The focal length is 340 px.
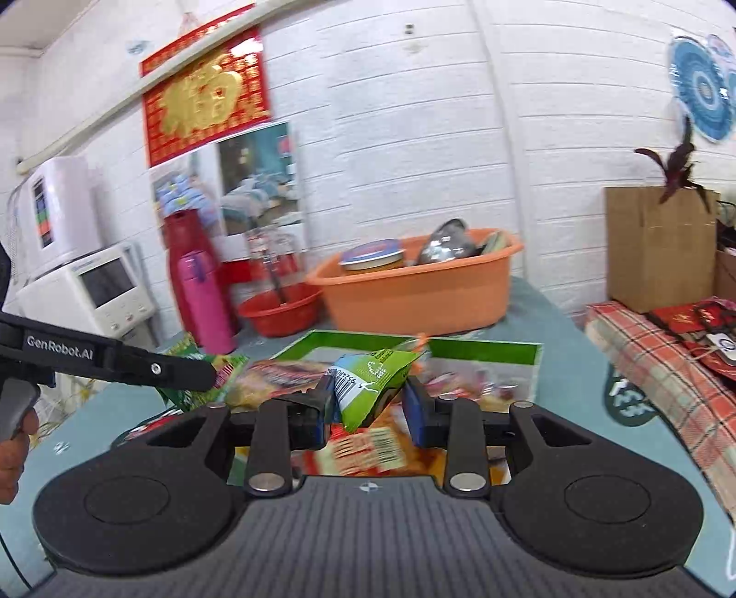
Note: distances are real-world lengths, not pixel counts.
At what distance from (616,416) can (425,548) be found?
0.315m

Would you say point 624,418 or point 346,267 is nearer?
point 624,418

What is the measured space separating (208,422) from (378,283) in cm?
39.4

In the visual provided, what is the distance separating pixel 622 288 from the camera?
59.7cm

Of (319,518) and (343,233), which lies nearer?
(319,518)

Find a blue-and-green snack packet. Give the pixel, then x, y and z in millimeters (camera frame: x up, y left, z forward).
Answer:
(372,379), at (-30, -1, 127)

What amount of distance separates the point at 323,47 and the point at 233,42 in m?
0.222

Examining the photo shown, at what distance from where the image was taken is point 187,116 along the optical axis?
2.143ft

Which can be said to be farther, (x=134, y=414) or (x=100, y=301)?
(x=100, y=301)

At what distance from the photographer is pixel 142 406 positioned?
0.450 m

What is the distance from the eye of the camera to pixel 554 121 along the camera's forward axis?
57.9 cm

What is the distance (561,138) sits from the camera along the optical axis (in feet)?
1.931

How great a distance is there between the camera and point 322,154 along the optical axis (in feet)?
2.192

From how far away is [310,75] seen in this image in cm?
61.1

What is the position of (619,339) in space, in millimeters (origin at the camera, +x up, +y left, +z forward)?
(-75, -453, 503)

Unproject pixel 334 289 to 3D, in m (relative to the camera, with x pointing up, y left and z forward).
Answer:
(0.013, 0.052, 0.490)

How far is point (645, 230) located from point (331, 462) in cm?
65.3

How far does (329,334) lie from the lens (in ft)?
1.381

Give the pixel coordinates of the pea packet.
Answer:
(201, 398)
